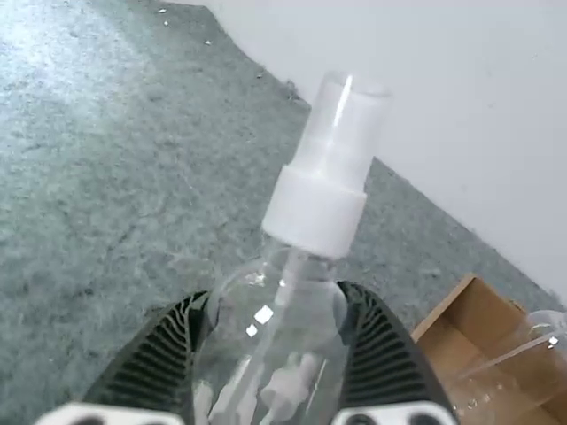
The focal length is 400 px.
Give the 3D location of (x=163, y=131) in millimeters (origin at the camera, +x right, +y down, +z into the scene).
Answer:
(-126, -80, 393)

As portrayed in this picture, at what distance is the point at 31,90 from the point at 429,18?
40.2 centimetres

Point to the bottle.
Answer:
[283, 345]

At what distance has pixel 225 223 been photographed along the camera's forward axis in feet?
1.078

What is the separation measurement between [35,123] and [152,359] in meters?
0.331

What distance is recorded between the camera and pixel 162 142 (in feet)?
1.242

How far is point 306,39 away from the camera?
537 mm

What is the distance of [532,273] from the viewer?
1.412 ft

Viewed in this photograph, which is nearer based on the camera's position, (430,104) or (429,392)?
(429,392)

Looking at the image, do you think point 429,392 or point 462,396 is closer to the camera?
point 429,392

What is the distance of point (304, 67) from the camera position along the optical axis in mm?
552

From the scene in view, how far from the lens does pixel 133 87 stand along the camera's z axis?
0.433 m

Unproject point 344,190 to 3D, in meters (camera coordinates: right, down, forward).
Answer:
(0.014, -0.006, 0.108)

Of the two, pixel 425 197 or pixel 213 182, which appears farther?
pixel 425 197

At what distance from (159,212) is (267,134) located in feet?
0.607

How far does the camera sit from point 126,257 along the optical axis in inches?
10.71

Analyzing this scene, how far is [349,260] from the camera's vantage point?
0.349 m

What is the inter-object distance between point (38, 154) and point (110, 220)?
8.8 cm
